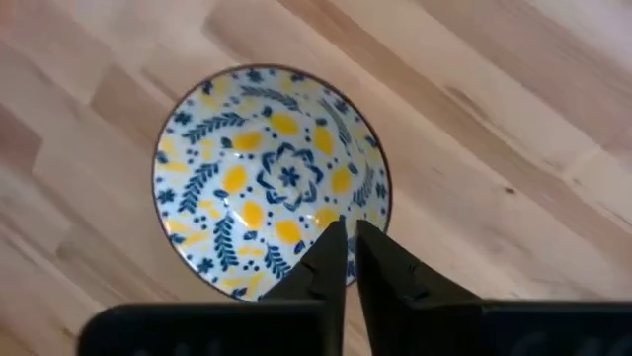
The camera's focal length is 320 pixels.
how far away is the point at (306, 211) from the camera in this shot
1: 0.204 meters
2: 0.123 meters
1: 0.204 meters
Which one is closer to the lens, the point at (230, 93) or the point at (71, 44), in this image?
1: the point at (230, 93)
2: the point at (71, 44)
1: the point at (230, 93)
I'd like the distance from the camera to the point at (127, 90).
1: 0.081 meters
2: 0.220 meters
3: 0.133 meters
4: 0.364 meters
2: 0.220 meters
The point at (423, 271) and the point at (123, 257): which one is nearer to the camera?
1: the point at (423, 271)
2: the point at (123, 257)
1: the point at (423, 271)
The point at (335, 265) is how far from the camera?
1: 0.138 meters
2: 0.072 meters
2: 0.072 meters
If you measured straight from the point at (306, 211) to the point at (335, 265) with a ruler, what would you get?
1: 0.257 meters
2: 0.134 meters
3: 0.496 meters
2: 0.134 meters
what is distance between the point at (127, 90) and the point at (423, 271)
1: 2.083 meters
2: 1.003 meters
3: 0.233 meters
4: 0.483 meters
3: 0.233 meters
